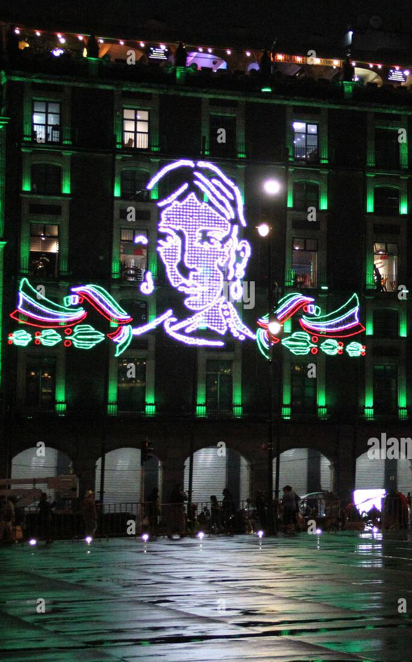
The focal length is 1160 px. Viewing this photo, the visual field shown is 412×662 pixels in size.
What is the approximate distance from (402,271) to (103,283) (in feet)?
51.2

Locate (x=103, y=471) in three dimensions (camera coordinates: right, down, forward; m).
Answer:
(-4.47, 6.17, 50.81)

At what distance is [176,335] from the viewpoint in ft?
178

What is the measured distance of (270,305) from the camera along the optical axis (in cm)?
3588

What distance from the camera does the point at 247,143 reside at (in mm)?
56962

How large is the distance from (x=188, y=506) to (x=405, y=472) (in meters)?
22.3

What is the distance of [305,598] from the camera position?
643 inches

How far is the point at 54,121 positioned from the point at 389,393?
21.1 meters

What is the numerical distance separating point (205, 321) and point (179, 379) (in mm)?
3020

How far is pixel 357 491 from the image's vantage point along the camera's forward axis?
188 feet

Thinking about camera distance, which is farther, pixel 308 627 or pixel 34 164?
pixel 34 164

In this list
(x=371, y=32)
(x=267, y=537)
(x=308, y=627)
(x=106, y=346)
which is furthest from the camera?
(x=371, y=32)

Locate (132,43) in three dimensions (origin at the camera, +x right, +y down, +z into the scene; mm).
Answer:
(-3650, -14361, 57654)

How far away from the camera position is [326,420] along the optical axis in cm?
5599

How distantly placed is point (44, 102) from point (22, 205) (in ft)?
17.1

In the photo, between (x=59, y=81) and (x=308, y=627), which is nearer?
(x=308, y=627)

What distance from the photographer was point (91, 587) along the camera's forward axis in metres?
18.1

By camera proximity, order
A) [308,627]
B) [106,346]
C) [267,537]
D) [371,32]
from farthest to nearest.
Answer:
1. [371,32]
2. [106,346]
3. [267,537]
4. [308,627]

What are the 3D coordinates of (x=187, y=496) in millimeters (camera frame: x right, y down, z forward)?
(-774, 6982, 48859)

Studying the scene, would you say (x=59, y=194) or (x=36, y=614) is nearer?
(x=36, y=614)

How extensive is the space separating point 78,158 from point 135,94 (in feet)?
14.5

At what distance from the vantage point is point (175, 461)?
53.8 m

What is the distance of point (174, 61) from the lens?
2233 inches
